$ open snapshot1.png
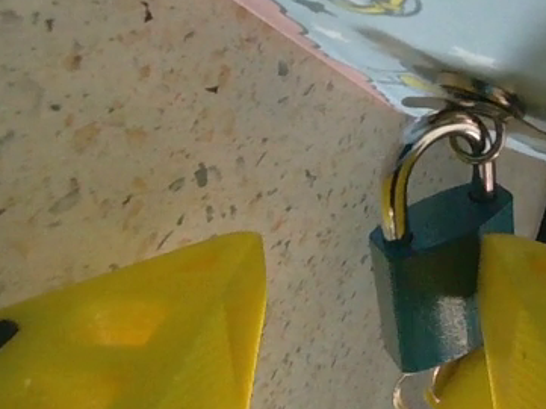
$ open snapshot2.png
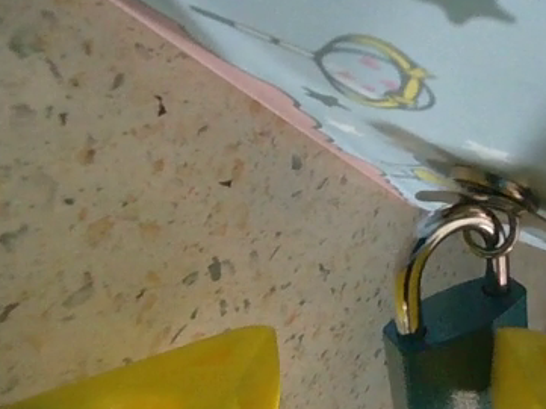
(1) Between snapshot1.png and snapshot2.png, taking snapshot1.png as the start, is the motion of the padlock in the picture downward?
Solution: Yes
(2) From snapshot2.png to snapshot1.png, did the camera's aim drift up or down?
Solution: Down
